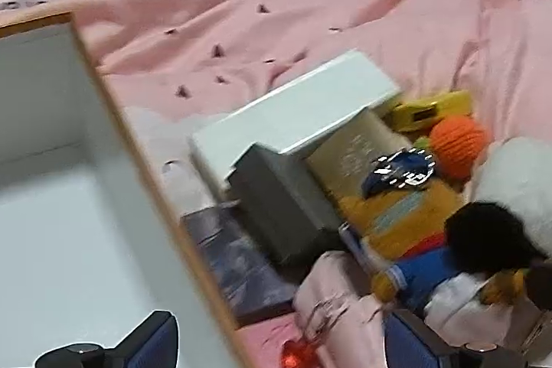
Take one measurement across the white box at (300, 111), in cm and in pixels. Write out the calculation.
Actual size ≈ 15.7 cm
Opposite edges: (199, 171), (377, 67)
Apparent size = √((377 − 199)² + (171 − 67)²) = 206 px
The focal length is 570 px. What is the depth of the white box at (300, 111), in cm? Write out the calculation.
Distance from the camera = focal length × actual size / apparent size = 570 × 15.7 / 206 = 43.4 cm
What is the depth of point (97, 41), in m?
0.511
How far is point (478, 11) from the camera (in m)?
0.493
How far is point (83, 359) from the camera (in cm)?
9.8
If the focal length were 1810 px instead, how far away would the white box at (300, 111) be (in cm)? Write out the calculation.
Distance from the camera = focal length × actual size / apparent size = 1810 × 15.7 / 206 = 137.9 cm
